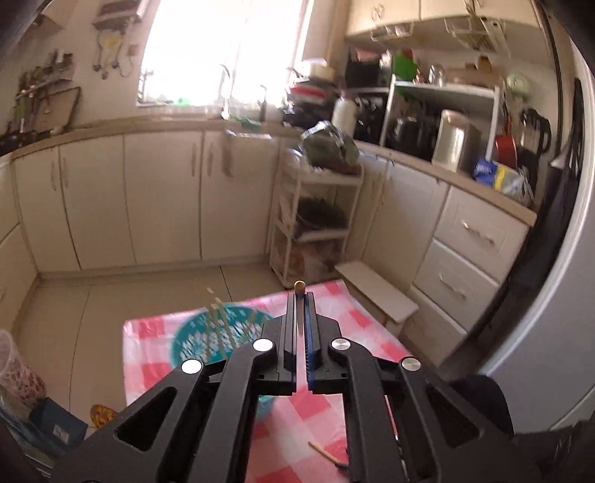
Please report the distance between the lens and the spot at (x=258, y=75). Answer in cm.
131cm
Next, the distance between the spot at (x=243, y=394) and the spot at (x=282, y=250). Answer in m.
1.10m
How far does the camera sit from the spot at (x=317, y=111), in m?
1.35m
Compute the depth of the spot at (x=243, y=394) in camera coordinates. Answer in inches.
2in
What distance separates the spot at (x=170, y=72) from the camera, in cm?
103cm
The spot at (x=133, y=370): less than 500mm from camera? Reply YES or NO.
YES
